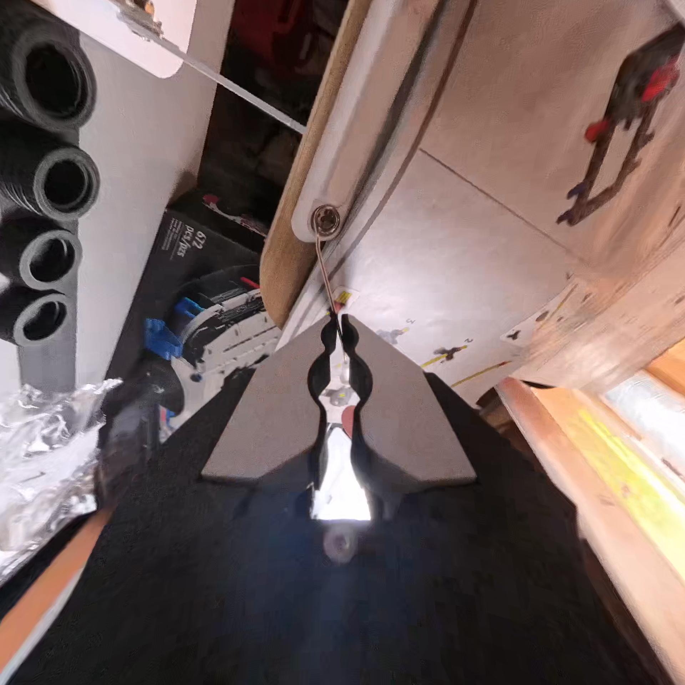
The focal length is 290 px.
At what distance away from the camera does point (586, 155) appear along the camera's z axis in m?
0.120

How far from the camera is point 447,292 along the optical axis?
0.498 feet

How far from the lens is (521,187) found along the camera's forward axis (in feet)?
0.390

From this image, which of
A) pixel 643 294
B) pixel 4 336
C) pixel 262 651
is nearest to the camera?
pixel 262 651

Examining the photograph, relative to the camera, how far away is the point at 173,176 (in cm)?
27.8

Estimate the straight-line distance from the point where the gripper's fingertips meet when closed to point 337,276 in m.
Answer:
0.027

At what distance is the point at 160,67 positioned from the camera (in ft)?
0.667

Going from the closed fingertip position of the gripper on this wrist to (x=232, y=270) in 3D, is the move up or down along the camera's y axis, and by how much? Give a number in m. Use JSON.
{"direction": "up", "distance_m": 0.062}

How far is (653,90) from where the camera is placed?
115 millimetres

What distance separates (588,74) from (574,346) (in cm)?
20.8

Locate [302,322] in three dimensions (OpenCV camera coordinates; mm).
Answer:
(-21, -10, 149)

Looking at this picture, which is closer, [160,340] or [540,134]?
[540,134]

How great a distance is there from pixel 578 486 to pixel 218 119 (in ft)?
8.482

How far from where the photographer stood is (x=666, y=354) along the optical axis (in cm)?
220.5

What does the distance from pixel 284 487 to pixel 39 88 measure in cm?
22.1

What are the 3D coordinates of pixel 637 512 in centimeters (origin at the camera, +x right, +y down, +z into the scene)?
(154.7, 89.4, 150.8)

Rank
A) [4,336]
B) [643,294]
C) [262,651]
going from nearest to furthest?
[262,651] → [4,336] → [643,294]

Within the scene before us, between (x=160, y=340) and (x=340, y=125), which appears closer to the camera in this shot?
(x=340, y=125)

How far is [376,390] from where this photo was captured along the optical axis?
87 millimetres

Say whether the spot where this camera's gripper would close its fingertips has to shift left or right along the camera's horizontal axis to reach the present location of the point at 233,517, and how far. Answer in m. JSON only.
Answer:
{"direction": "left", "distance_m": 0.022}

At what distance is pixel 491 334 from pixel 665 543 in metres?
2.086

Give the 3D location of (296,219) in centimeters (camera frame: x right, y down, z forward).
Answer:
(-1.8, -4.9, 11.5)

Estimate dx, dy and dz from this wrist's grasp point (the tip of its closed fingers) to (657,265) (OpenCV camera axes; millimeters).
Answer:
(227, -41, 54)

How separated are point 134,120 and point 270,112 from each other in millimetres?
141

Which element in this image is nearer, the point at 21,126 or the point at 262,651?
the point at 262,651

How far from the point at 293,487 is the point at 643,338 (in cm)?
38.6

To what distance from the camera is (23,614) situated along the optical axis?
30.7cm
